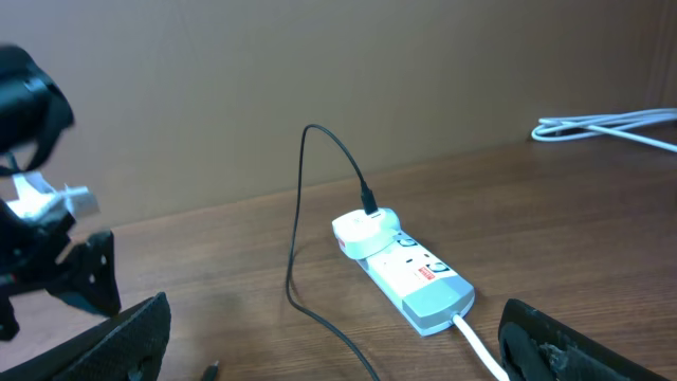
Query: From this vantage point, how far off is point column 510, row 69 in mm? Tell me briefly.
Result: Looks like 563 millimetres.
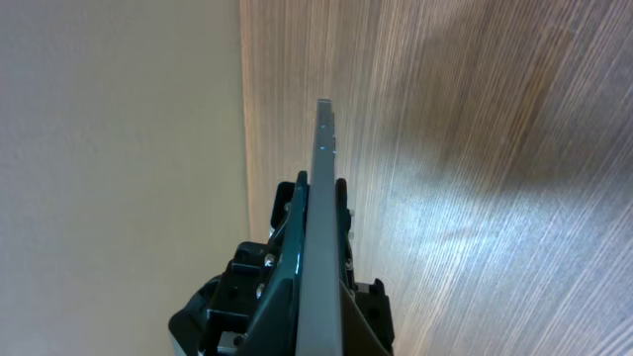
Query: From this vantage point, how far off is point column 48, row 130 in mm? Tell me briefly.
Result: Looks like 354 millimetres.
